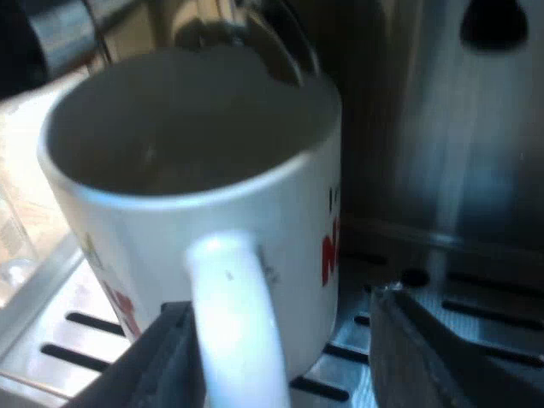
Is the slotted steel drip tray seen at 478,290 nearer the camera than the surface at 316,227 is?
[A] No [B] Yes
A
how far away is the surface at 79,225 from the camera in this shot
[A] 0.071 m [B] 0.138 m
B
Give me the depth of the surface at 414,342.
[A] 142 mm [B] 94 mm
B
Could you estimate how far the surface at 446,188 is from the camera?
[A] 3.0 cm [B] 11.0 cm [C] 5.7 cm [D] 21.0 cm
D
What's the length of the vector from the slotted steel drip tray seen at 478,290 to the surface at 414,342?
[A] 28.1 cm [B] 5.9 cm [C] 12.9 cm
C
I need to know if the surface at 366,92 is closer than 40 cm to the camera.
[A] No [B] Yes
B
